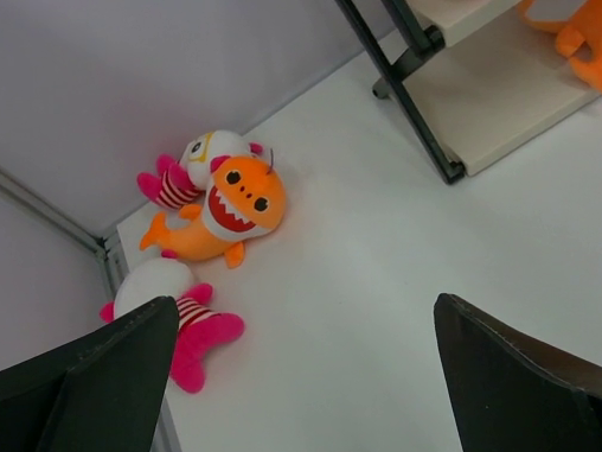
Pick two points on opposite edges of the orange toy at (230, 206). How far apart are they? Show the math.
True size ≈ 19.2 cm
Edges: (180, 257), (271, 166)
Size in the image = √((271 - 180)² + (257 - 166)²) = 129 px
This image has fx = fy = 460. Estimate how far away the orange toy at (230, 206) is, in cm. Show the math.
Distance from the camera = focal length × true size / size in the image = 460 × 19.2 / 129 = 68.5 cm
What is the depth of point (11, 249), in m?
0.655
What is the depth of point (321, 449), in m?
0.510
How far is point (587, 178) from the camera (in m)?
0.547
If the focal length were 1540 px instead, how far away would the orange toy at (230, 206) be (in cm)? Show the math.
Distance from the camera = focal length × true size / size in the image = 1540 × 19.2 / 129 = 229.2 cm
